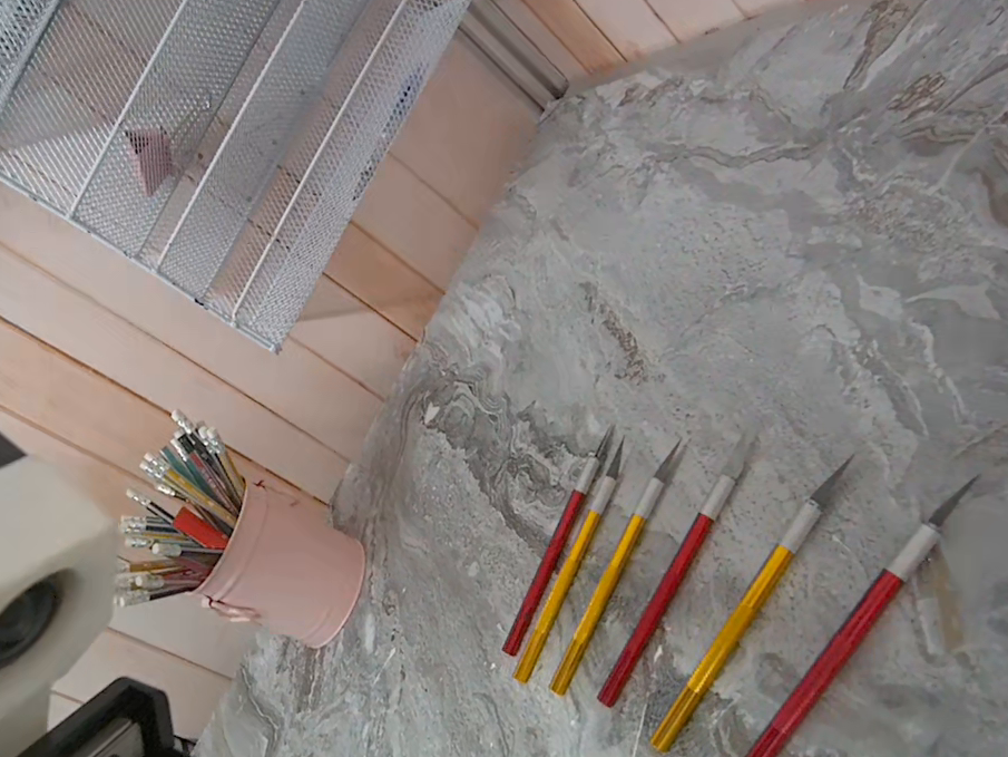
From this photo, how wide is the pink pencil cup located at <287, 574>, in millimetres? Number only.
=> 113
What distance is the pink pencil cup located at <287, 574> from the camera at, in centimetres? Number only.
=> 57
